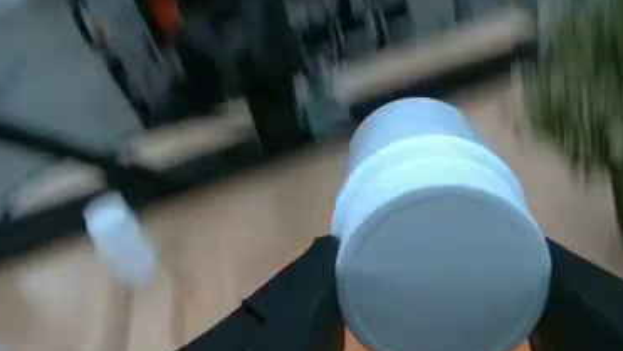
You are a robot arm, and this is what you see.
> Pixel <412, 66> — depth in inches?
About 28.0 in from the camera.
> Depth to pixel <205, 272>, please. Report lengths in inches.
I'd estimate 20.1 in.
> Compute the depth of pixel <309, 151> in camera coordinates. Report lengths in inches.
Looks like 24.7 in.
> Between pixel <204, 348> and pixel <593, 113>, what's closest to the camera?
It's pixel <204, 348>.
